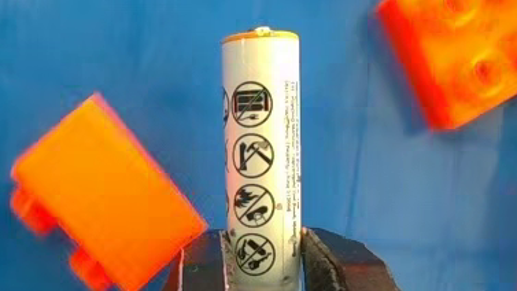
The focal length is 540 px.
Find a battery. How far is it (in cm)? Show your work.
Pixel: (261, 58)
Edge pixels: (227, 165), (300, 163)
Size in pixels = sqrt((300 - 227)^2 + (165 - 163)^2) = 73 px
Actual size: about 1.3 cm
Distance from the camera = focal length * actual size / size in pixels = 540 * 1.3 / 73 = 9.6 cm
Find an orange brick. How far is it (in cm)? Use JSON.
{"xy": [476, 32], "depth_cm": 12.8}
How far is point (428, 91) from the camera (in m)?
0.132
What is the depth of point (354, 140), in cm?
13.5
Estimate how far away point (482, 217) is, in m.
0.143
